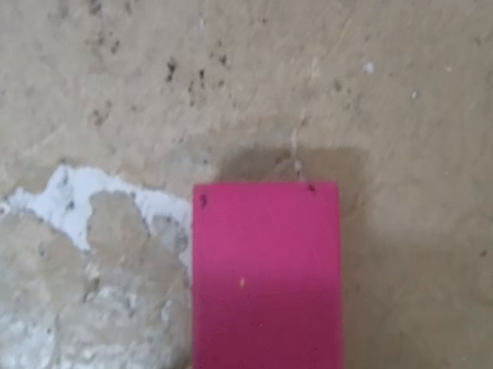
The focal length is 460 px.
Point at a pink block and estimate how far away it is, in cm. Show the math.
Location: (268, 229)
Edges: (193, 356), (342, 354)
Size in the image = √((342 - 193)² + (356 - 354)²) = 149 px
True size ≈ 2.9 cm
Distance from the camera = focal length × true size / size in the image = 460 × 2.9 / 149 = 9.0 cm
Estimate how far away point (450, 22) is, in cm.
10.8
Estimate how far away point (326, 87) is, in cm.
10.6
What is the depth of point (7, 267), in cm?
10.1
